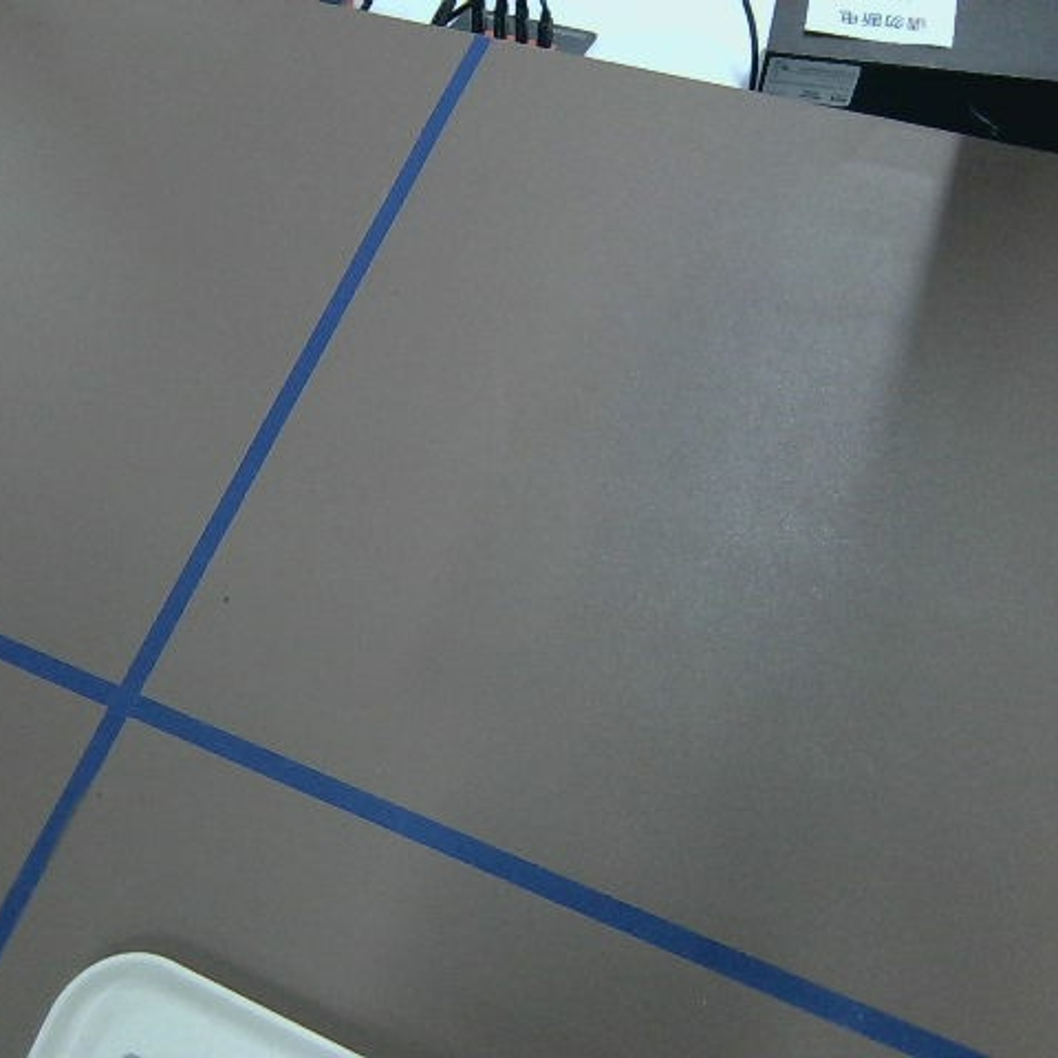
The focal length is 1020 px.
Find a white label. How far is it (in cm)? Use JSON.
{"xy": [801, 78], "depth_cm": 58.8}
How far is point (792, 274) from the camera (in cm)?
47.6
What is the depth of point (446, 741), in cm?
41.2
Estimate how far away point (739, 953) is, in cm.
36.9
